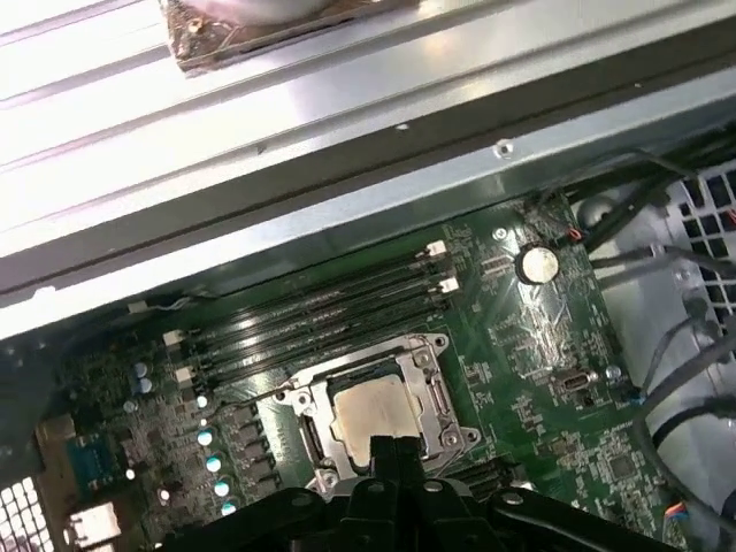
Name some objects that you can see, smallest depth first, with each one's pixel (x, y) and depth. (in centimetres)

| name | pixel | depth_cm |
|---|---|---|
| black cable | [710, 355] | 19.6 |
| black cable | [721, 267] | 24.4 |
| metal CPU socket bracket | [413, 357] | 25.0 |
| black cable | [712, 148] | 25.1 |
| green motherboard | [181, 408] | 25.4 |
| black cable | [568, 181] | 26.0 |
| black cable | [725, 406] | 26.2 |
| black cable | [652, 188] | 26.4 |
| black cable | [667, 339] | 27.0 |

